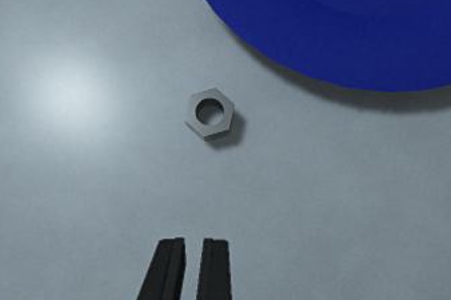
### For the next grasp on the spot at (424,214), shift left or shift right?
Right.

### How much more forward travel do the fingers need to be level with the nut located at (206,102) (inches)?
3.9 inches.

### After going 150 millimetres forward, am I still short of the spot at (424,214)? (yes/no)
No.

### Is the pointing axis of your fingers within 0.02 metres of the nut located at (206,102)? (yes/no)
Yes.

